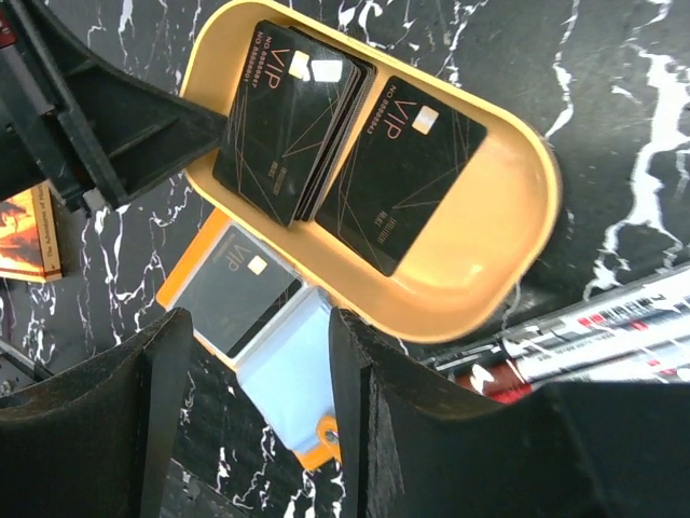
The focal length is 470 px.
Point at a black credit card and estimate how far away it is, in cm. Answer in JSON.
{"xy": [418, 140], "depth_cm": 21.9}
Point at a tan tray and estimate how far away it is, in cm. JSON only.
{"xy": [484, 234], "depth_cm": 21.0}
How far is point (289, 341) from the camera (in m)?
0.28
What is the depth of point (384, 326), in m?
0.21
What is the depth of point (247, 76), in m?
0.24
